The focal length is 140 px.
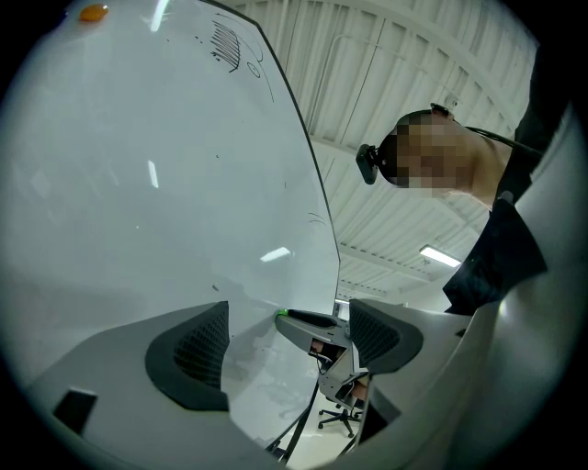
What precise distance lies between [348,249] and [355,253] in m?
0.169

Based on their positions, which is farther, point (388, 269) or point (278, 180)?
point (388, 269)

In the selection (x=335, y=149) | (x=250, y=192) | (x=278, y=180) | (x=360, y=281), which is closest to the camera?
(x=250, y=192)

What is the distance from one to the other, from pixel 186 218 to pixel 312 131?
169.2cm

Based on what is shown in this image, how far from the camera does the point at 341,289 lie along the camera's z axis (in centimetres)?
432.2

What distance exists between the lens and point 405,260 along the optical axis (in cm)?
257.2

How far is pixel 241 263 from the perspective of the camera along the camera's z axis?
0.510 feet

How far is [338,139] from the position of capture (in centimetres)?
132.4

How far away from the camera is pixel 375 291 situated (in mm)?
4149

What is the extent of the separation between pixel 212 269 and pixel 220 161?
11.3 centimetres

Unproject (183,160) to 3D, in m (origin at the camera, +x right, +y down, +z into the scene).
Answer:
(-0.095, -0.064, 0.092)

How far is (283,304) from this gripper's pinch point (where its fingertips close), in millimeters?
152

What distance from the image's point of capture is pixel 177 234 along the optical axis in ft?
0.304

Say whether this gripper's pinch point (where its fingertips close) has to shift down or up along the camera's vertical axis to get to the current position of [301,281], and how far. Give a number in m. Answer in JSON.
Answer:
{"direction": "down", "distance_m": 0.059}

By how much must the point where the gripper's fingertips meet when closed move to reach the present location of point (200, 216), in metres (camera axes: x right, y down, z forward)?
(-0.092, -0.070, 0.002)

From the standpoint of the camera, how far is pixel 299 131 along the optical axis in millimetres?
333

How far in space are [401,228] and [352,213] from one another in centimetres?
90.5

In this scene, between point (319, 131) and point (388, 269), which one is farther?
point (388, 269)

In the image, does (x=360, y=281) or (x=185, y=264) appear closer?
(x=185, y=264)

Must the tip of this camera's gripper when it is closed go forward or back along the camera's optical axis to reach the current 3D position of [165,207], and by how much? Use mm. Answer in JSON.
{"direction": "back", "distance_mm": 27}

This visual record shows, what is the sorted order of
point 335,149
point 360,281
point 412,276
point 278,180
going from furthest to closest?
point 360,281, point 412,276, point 335,149, point 278,180

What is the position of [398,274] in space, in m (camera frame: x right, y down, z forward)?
(2.532, 0.965, 2.823)

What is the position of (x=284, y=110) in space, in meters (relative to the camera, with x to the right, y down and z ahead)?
(-0.022, -0.289, 0.259)

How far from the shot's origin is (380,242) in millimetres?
2399

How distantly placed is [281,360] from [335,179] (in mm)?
1885

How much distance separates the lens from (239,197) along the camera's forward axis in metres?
0.155

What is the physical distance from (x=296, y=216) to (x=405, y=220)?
2362 millimetres
